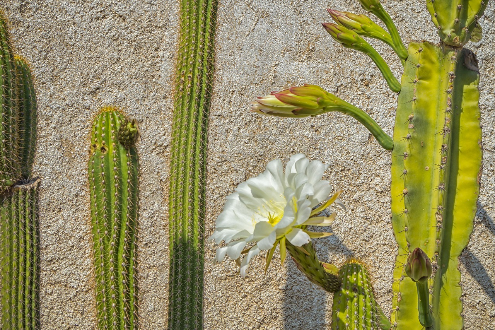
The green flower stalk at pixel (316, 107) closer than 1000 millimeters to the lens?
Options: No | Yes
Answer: Yes
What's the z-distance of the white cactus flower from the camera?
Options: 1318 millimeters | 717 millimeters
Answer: 717 millimeters
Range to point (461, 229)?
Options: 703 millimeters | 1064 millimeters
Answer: 703 millimeters
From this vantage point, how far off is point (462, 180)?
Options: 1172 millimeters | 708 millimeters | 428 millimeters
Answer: 708 millimeters
